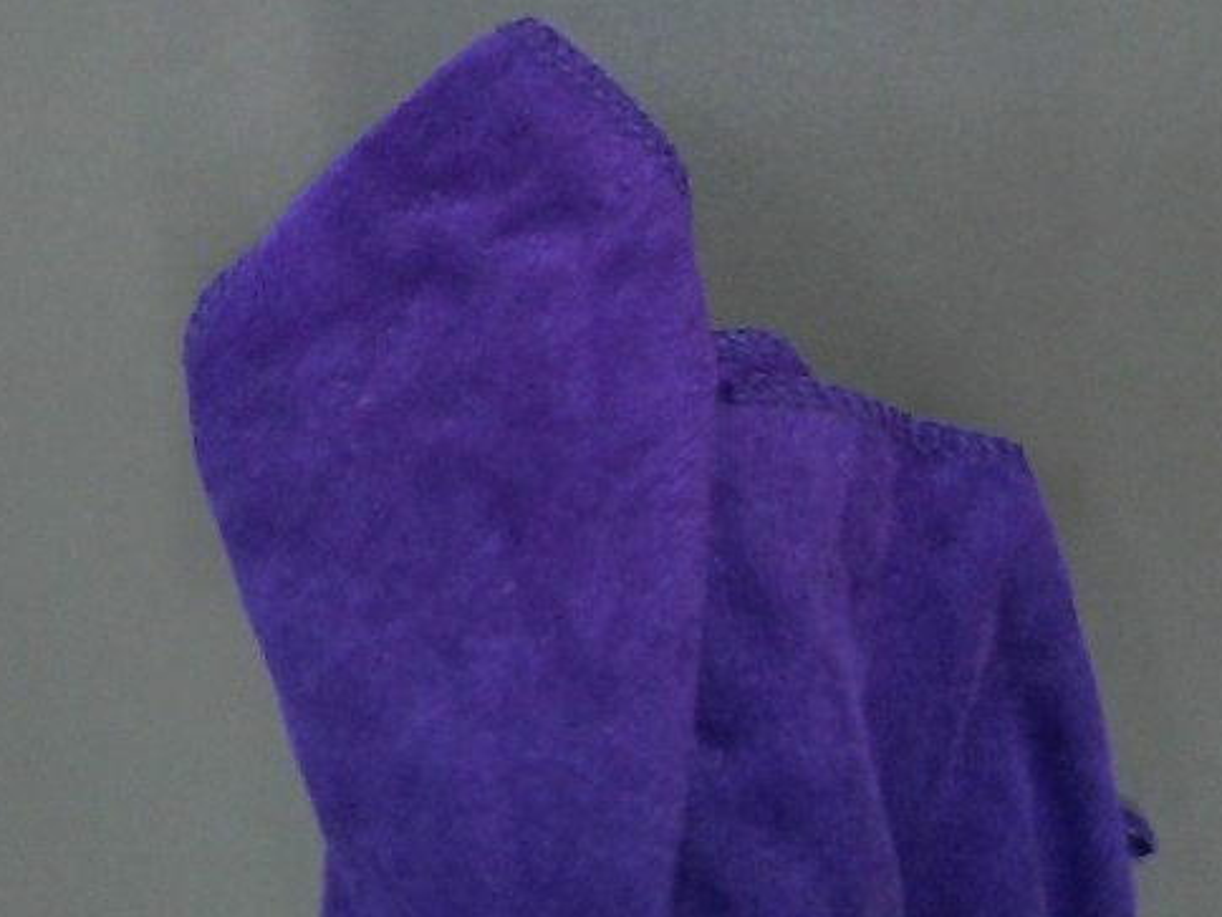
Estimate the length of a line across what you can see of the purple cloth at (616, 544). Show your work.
Actual size ≈ 12.3 cm
Opposite edges: (258, 640), (1007, 440)
Apparent size = √((1007 - 258)² + (640 - 440)²) = 775 px
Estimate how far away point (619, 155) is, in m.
0.176
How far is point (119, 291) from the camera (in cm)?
20.9
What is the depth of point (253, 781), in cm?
21.4
